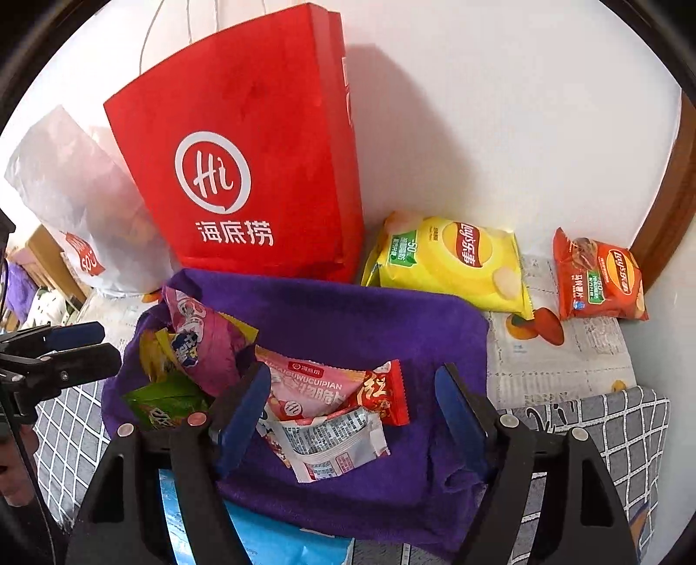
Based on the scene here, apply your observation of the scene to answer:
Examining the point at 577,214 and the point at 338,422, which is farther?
the point at 577,214

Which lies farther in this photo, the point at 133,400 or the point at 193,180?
the point at 193,180

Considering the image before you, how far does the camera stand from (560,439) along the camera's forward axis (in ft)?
0.198

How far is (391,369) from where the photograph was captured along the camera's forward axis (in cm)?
21.3

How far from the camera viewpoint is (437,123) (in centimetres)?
22.4

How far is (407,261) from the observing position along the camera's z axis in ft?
0.849

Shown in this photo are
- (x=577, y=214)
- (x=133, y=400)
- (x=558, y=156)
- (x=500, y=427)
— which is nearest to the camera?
(x=500, y=427)

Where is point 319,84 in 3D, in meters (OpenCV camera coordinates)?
(-0.020, -0.123, 0.120)

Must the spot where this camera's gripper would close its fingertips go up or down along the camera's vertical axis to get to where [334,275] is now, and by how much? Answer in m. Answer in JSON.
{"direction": "up", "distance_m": 0.056}

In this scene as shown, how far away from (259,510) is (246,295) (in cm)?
21.8

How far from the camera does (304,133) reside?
15.0 centimetres

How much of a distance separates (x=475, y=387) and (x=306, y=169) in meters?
0.203

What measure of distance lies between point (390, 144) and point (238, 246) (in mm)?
191

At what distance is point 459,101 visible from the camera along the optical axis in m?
0.200

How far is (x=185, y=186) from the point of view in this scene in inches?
7.88

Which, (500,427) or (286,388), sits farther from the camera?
(286,388)

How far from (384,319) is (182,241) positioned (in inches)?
9.55

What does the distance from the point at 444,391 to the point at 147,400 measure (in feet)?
0.671

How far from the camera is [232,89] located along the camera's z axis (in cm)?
12.6

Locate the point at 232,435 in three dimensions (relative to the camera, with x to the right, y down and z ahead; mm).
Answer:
(-38, 44, 70)

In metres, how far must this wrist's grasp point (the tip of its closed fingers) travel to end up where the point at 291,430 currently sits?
0.069

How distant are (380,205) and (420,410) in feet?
0.768

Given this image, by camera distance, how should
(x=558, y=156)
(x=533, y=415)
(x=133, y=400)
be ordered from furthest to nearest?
(x=558, y=156) > (x=533, y=415) > (x=133, y=400)

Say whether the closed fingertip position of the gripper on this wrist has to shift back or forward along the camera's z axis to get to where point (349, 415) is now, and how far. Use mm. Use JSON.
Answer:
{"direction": "forward", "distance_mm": 32}

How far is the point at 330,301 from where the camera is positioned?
261mm

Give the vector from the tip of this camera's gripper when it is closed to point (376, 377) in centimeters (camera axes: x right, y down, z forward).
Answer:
(1.7, 2.7, 7.4)

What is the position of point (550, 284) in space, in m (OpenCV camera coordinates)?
(0.262, -0.014, 0.288)
